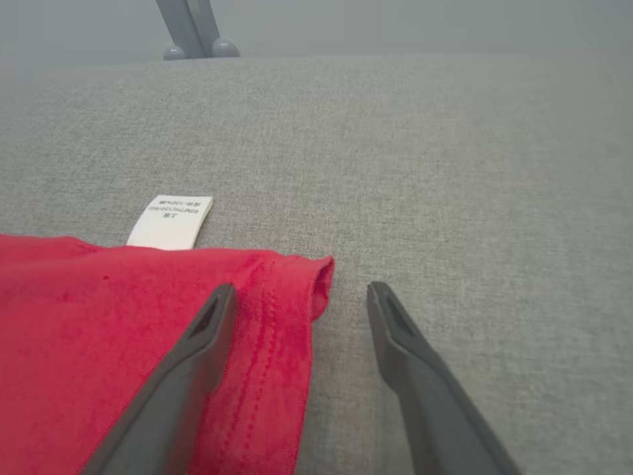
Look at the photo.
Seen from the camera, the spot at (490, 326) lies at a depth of 10.8 cm.
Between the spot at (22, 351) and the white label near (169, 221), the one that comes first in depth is the spot at (22, 351).
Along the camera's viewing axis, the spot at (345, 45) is 47.3 cm out.
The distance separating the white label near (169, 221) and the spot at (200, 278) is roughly 3.9 cm.
